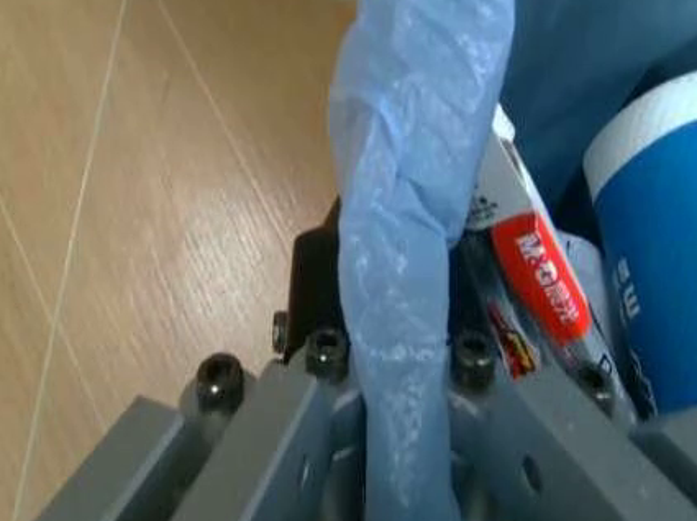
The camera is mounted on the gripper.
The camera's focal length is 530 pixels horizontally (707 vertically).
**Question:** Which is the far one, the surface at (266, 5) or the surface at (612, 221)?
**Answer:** My answer is the surface at (266, 5).

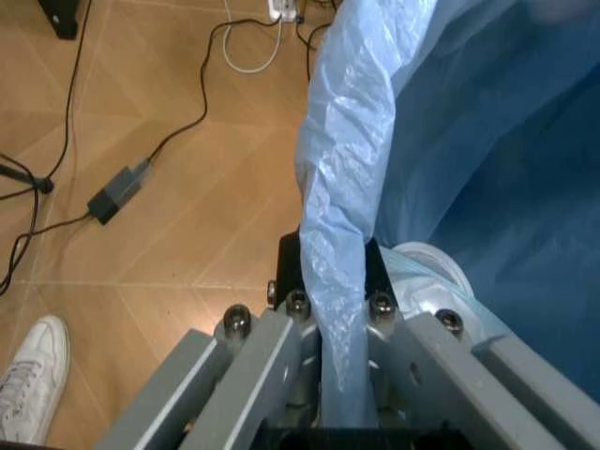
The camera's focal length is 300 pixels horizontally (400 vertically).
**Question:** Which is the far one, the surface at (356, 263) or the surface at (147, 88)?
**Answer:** My answer is the surface at (147, 88).

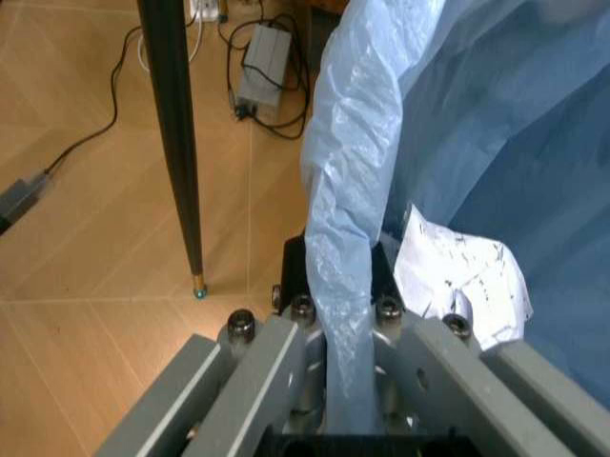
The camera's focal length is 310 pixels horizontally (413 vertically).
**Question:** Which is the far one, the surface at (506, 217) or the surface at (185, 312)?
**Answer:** My answer is the surface at (185, 312).

